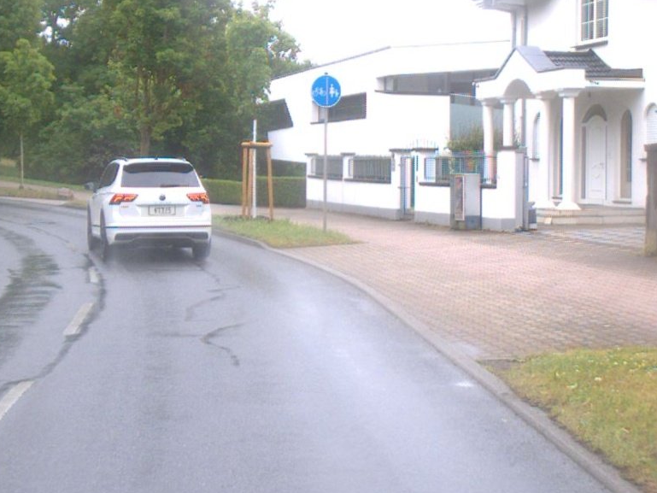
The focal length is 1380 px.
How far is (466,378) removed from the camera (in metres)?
10.1

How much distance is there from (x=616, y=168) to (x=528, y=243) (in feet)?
42.4

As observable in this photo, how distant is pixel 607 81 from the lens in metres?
32.9

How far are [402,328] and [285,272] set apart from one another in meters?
6.43

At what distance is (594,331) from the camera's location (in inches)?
482

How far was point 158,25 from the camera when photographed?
3854 cm

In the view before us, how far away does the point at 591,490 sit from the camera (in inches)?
268

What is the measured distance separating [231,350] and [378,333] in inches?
64.9

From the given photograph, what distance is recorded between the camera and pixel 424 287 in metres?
16.8

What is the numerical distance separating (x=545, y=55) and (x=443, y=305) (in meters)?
21.1

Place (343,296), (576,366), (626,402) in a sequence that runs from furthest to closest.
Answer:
1. (343,296)
2. (576,366)
3. (626,402)

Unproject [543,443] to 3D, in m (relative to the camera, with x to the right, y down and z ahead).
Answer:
(1.22, 1.06, 7.96)

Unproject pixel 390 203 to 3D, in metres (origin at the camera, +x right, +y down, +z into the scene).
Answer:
(1.63, -1.09, 36.89)

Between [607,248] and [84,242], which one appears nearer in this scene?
[607,248]

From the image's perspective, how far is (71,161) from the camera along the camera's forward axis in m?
76.9

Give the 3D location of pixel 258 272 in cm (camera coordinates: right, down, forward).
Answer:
(-98, 34, 1936)

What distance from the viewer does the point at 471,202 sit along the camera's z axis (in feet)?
93.5

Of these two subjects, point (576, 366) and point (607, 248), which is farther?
point (607, 248)

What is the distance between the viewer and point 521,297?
593 inches

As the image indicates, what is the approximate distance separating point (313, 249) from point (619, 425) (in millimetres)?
15458

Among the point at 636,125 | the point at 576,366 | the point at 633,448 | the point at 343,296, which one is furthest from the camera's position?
the point at 636,125

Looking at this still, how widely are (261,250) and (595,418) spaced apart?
1549 cm

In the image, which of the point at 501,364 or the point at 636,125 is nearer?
the point at 501,364
